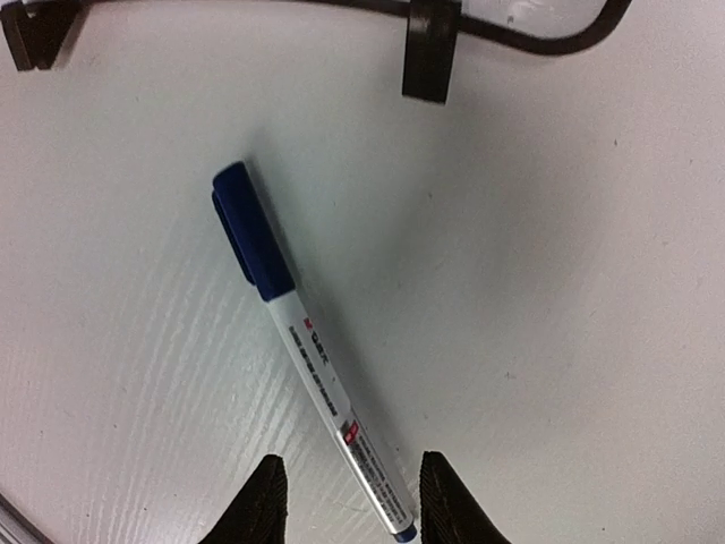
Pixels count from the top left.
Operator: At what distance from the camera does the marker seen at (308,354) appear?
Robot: 4.6 in
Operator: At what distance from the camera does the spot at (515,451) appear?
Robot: 4.9 in
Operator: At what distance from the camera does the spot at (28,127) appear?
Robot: 4.9 in
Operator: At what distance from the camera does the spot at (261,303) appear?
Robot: 4.9 in
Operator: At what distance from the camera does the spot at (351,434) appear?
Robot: 4.7 in
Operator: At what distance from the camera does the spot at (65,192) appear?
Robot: 4.9 in
